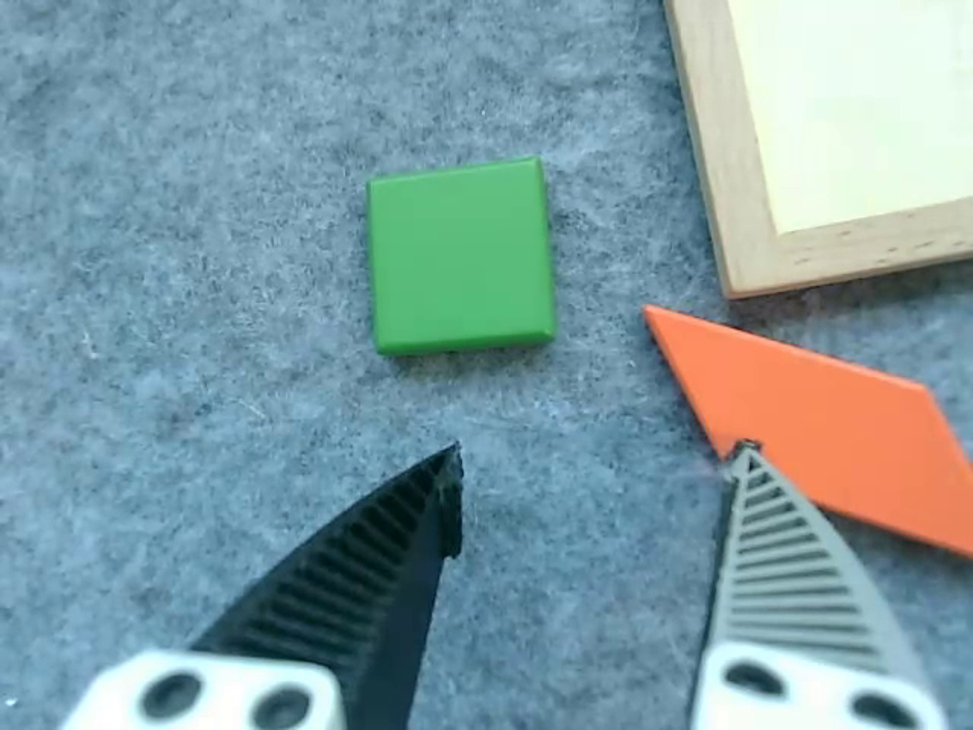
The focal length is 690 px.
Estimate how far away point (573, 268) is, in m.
0.135
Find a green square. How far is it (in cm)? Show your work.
Pixel: (459, 254)
Opposite edges: (369, 265), (551, 248)
Apparent size = √((551 - 369)² + (265 - 248)²) = 183 px
Real size ≈ 3.5 cm
Distance from the camera = focal length × real size / apparent size = 690 × 3.5 / 183 = 13.2 cm
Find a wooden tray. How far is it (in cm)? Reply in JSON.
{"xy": [713, 166], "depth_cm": 12.5}
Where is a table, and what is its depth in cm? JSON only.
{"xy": [184, 183], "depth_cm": 14.8}
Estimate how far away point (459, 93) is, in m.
0.142
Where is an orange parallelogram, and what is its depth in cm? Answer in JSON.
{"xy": [814, 426], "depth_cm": 11.8}
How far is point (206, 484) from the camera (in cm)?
14.2
